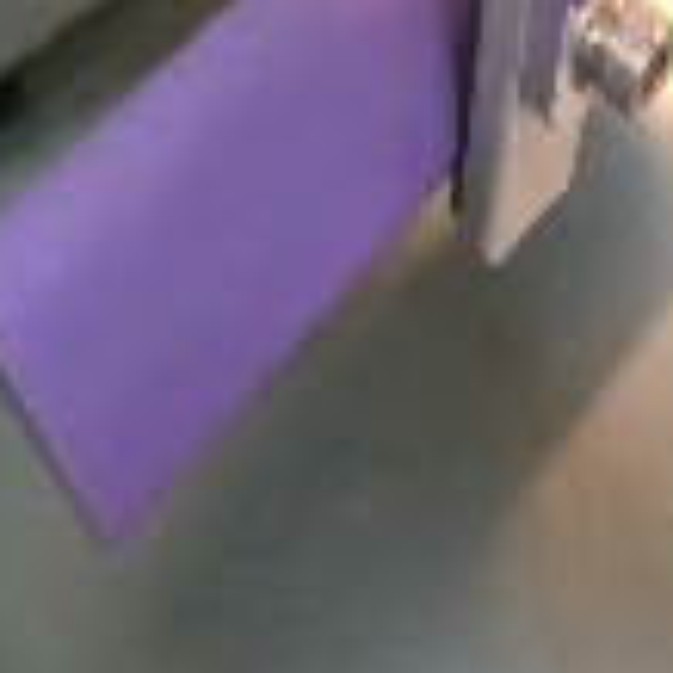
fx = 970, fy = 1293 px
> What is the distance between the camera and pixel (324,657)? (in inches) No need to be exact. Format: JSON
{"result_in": 6}
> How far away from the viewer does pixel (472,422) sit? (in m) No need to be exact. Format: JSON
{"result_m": 0.16}
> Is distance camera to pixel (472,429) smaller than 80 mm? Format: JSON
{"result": false}
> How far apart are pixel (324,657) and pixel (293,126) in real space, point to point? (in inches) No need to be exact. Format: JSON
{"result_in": 2}
